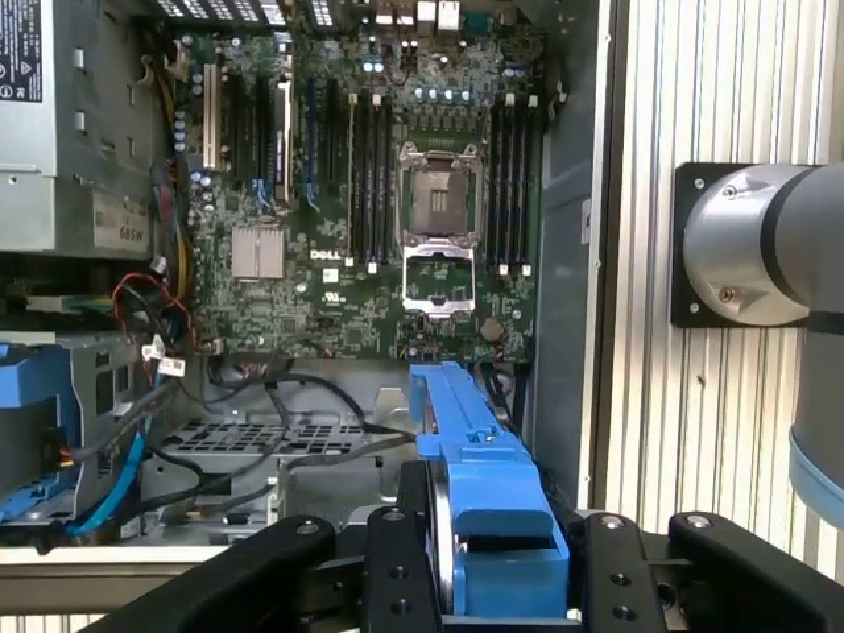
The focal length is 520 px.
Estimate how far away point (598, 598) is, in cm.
8.3
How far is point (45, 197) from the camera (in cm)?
30.8
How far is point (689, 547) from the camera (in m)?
0.11
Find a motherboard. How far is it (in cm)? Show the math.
Location: (361, 158)
Edges: (189, 174), (539, 186)
Span in pixels = sqrt((539 - 189)^2 + (186 - 174)^2) = 350 px
Actual span: about 30.8 cm
Distance = focal length * actual span / span in pixels = 520 * 30.8 / 350 = 45.8 cm
